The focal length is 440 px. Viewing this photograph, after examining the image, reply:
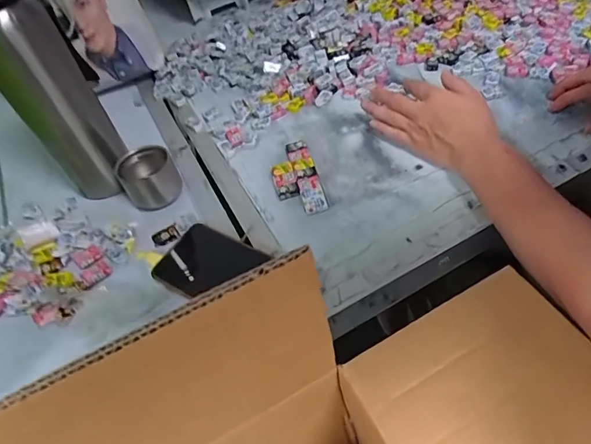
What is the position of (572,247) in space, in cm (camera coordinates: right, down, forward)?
(22.6, 2.1, 34.1)

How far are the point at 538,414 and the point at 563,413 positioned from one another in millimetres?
16

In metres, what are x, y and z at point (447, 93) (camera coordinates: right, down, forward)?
(0.175, -0.148, 0.491)

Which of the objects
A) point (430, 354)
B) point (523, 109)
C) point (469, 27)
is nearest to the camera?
point (430, 354)

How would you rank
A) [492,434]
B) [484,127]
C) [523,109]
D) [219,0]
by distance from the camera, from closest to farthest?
1. [492,434]
2. [484,127]
3. [523,109]
4. [219,0]

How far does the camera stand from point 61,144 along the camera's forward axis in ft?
1.682

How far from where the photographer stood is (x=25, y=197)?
56.1 cm

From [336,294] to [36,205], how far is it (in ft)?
1.277

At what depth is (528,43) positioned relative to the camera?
2.026ft

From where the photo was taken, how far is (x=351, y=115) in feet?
1.940

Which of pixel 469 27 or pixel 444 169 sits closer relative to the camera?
pixel 444 169

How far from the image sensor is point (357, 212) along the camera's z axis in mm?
483

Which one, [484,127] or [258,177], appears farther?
[258,177]

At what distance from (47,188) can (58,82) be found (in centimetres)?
16.0

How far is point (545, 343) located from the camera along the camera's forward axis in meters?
0.318

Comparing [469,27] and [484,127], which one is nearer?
[484,127]

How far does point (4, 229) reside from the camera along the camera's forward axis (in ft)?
1.763

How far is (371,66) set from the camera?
631 mm

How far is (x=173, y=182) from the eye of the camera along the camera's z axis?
52.9 cm

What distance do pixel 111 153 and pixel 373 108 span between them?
325mm

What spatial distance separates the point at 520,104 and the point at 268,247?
14.93 inches

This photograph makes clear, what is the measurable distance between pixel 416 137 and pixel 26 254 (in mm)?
461

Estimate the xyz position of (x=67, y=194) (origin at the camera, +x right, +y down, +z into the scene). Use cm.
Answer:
(-27.7, -3.3, 55.7)
